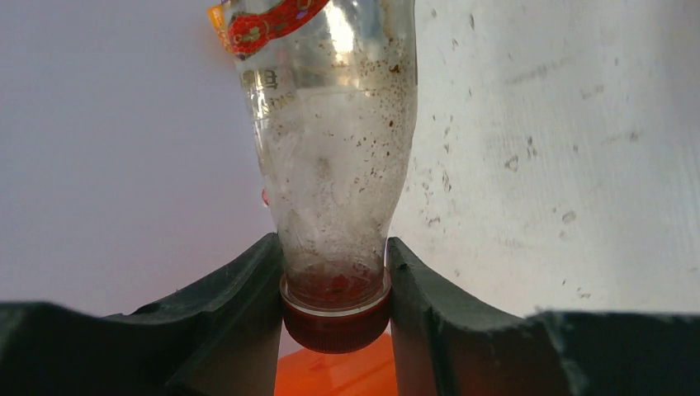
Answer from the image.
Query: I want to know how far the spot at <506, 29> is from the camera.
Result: 0.269 meters.
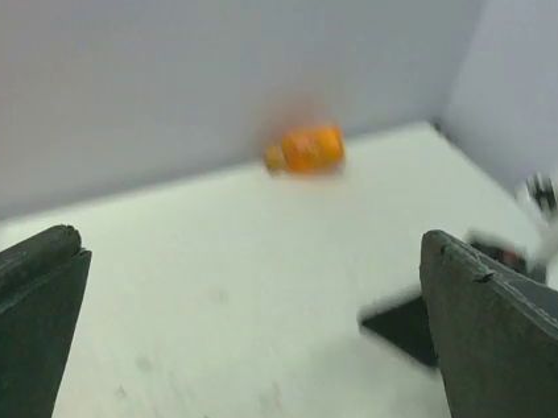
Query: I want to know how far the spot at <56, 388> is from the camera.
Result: 0.132 meters.
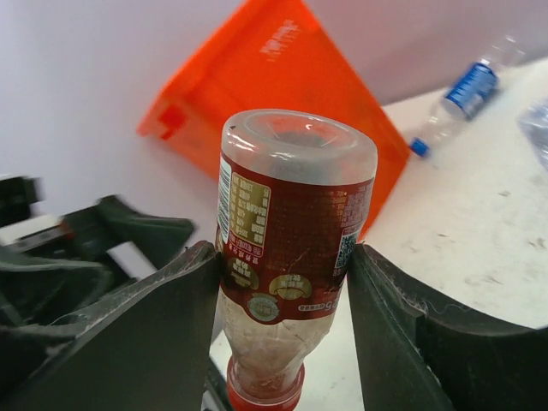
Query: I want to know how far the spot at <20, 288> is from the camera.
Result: 0.266 meters.
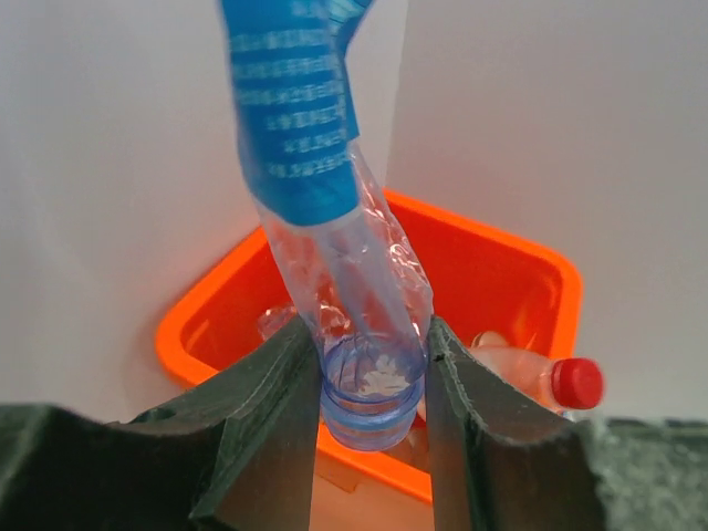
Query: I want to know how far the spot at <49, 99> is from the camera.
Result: 0.260 meters.
